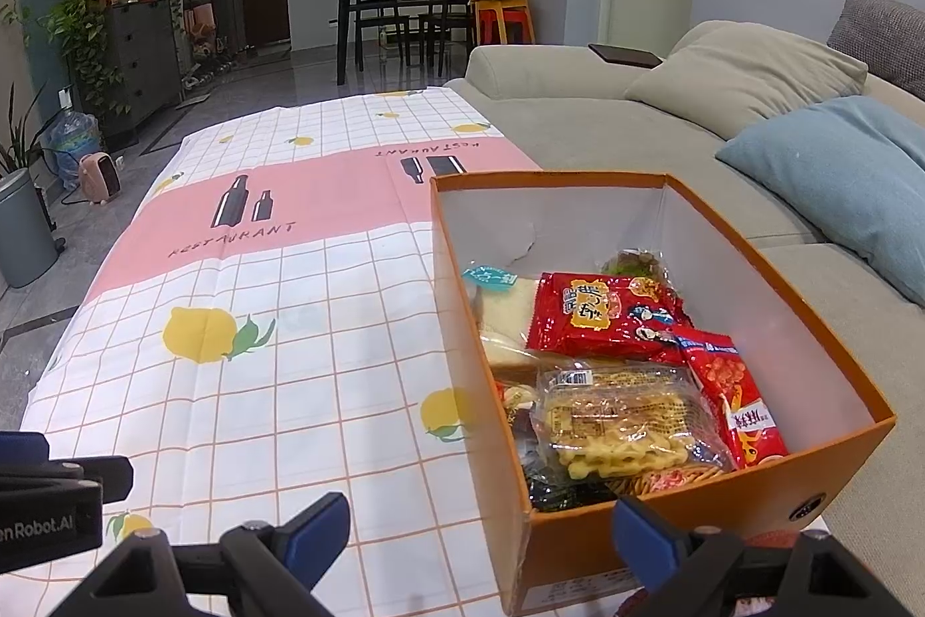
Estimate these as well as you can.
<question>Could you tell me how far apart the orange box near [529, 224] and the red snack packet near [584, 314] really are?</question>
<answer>0.111m</answer>
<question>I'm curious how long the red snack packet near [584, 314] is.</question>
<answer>0.118m</answer>
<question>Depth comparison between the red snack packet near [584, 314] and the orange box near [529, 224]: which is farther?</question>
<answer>the orange box</answer>
